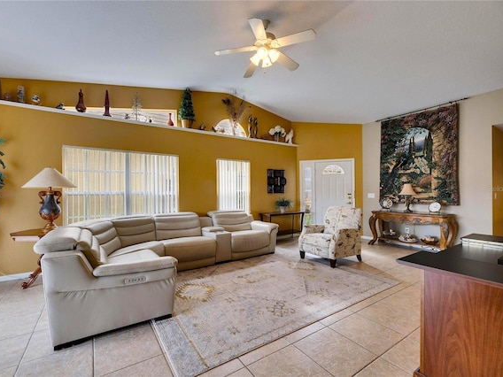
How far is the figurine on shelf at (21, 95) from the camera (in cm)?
350.2
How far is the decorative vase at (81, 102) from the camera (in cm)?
382.0
